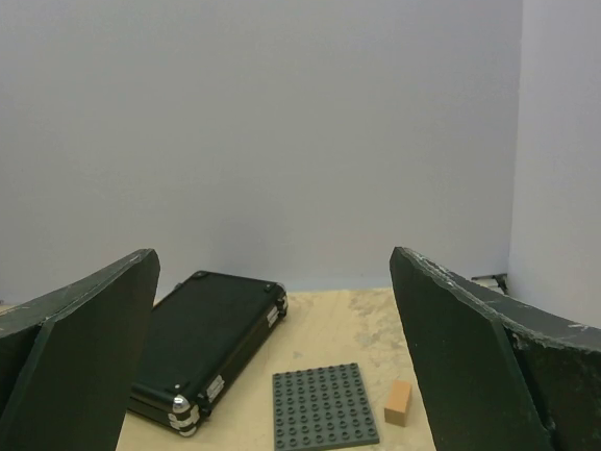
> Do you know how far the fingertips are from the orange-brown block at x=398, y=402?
roughly 0.450 m
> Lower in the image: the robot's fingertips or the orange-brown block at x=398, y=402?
the orange-brown block at x=398, y=402
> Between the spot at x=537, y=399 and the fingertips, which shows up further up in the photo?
the fingertips
